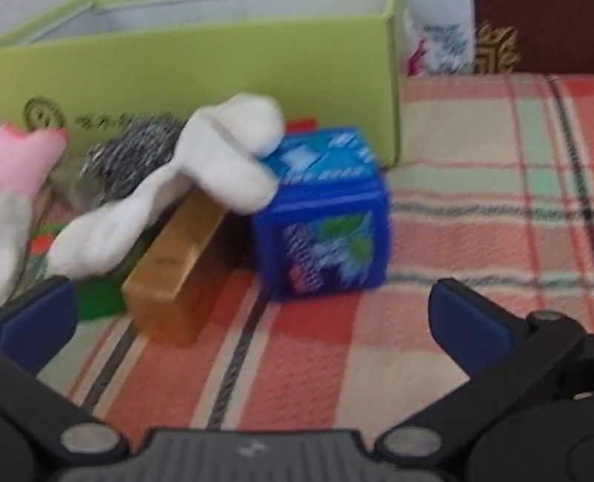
**Guess how far the spot at x=14, y=86 is from the lens. Use m. Reply in plain English.**
From where the picture was taken, the spot at x=14, y=86 is about 0.325 metres away.

**What distance is the spot at x=154, y=137 from the camera at? Use m. Reply in plain English.**
The image puts the spot at x=154, y=137 at a depth of 0.254 metres.

**Looking at this photo, what's the depth of the spot at x=416, y=77? Use m. Reply in plain English.**
Along the camera's viewing axis, the spot at x=416, y=77 is 0.409 metres out.

**Give me the range from the camera to the spot at x=53, y=165. Use m. Reply in plain English.**
By my estimate, the spot at x=53, y=165 is 0.309 metres from the camera.

**Which is nearer to us in this shot, the spot at x=247, y=421 or the spot at x=427, y=121? Reply in plain English.**
From the camera's viewpoint, the closer of the spot at x=247, y=421 and the spot at x=427, y=121 is the spot at x=247, y=421.

